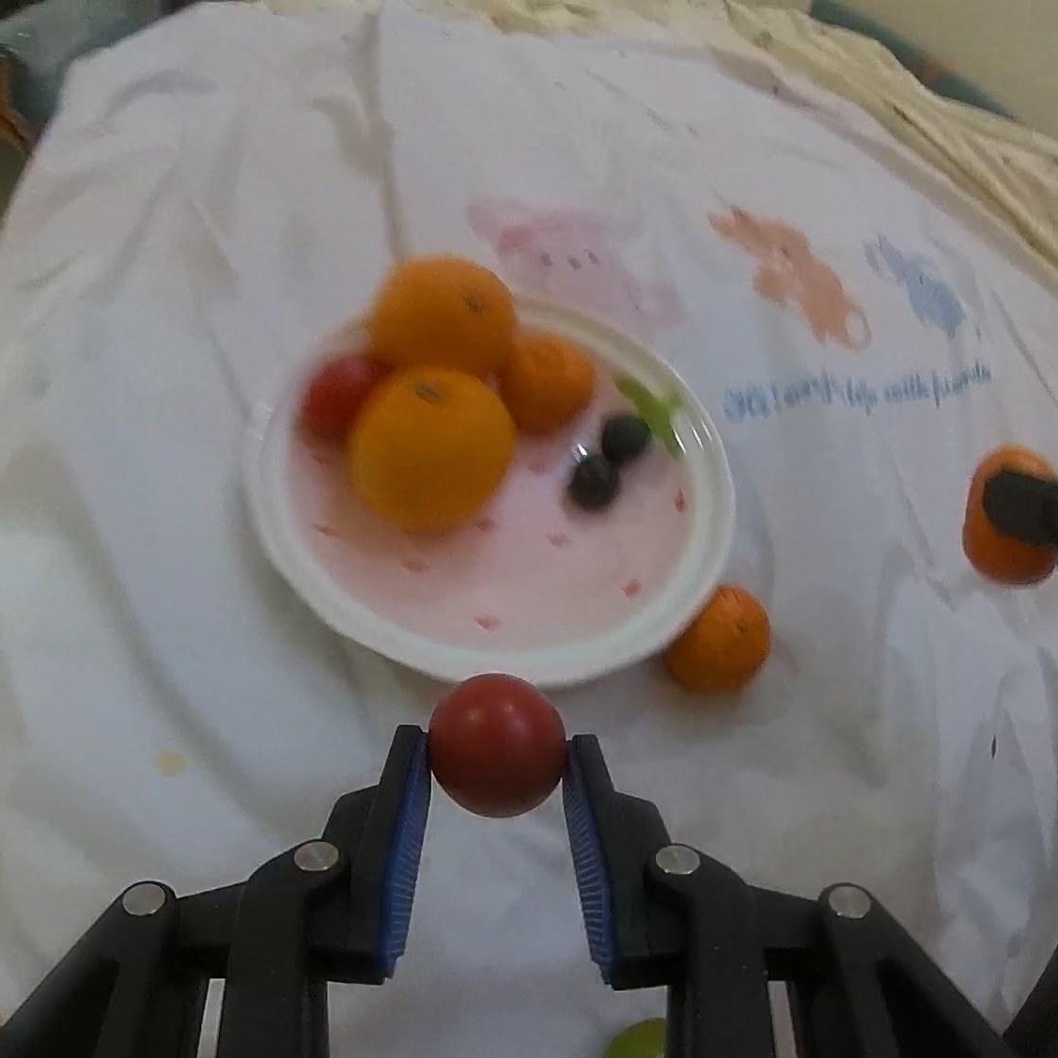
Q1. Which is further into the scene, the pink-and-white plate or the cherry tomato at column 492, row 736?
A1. the pink-and-white plate

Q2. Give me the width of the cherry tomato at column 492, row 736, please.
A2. 0.029 m

